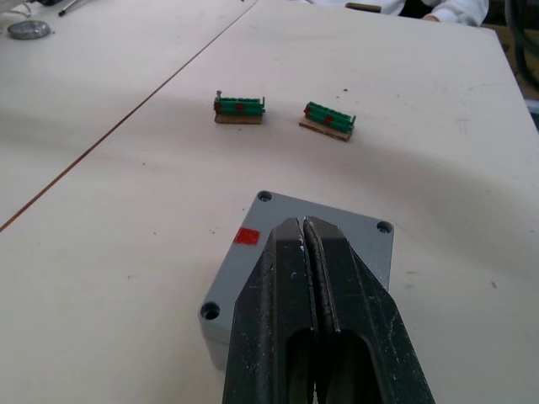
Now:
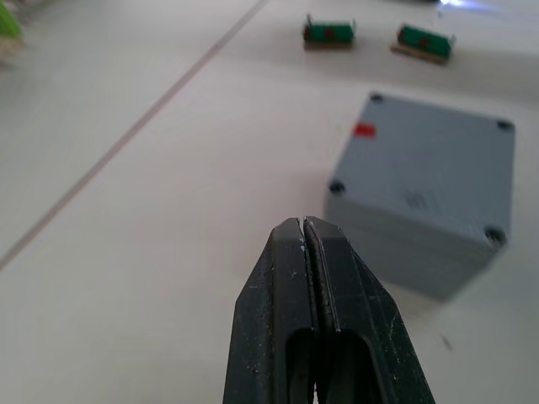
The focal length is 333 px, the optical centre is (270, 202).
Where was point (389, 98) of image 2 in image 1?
[278, 195]
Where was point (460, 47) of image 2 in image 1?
[361, 124]
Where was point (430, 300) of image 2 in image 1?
out of view
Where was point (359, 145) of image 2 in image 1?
[238, 257]
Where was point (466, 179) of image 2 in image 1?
hidden
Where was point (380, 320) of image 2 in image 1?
on the gripper
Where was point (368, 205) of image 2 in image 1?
hidden
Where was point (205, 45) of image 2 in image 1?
[113, 115]
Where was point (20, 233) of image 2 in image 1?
out of view
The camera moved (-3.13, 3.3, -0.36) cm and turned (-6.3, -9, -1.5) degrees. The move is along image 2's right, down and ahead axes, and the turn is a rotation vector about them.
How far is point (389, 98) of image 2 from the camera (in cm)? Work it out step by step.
Match in image 1: (278, 195)
Lens distortion: small
With the camera's turn undone = (278, 195) rotated by (6.3, 9, 1.5) degrees = (332, 159)
Disparity in y = 159 − 98 = 61 px
Pixels from centre = 159 − 202 = -43 px
Depth = (focal length × move down − pixels from centre × move ahead) / disparity = (333 × 3.3 − (-43) × (-0.36)) / 61 = (1098.9 − 15.48) / 61 = 1083.42 / 61 = 17.8 cm
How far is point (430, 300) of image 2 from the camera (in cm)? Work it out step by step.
Match in image 1: out of view, so can't triangulate
Estimated depth ≈ 16.0 cm
